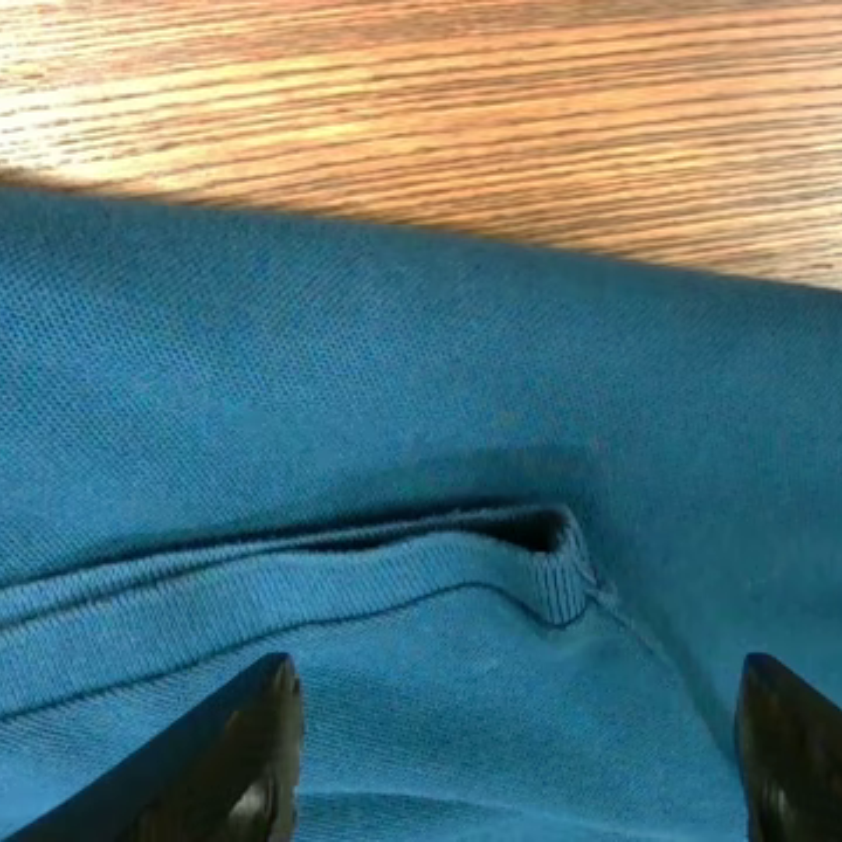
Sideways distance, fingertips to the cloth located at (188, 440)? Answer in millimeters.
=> Left: 62 millimeters
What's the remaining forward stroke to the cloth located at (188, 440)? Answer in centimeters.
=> 5.4 centimeters
